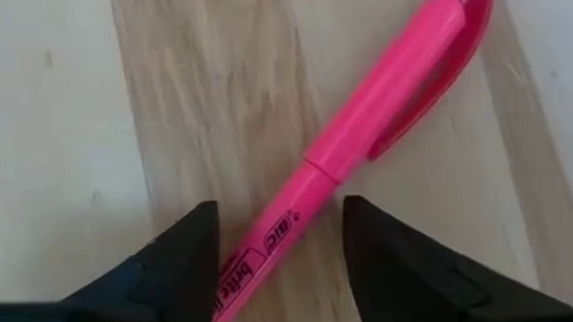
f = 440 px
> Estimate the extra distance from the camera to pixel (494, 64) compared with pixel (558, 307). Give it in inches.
1.2 in.
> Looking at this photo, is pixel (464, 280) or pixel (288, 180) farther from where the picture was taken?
It's pixel (288, 180).
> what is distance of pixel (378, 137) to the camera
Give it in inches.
I'd estimate 3.5 in.
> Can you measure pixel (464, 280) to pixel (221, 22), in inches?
Straight line: 2.6 in.
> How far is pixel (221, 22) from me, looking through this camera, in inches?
Close to 3.6 in.
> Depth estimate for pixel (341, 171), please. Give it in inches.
Close to 3.5 in.
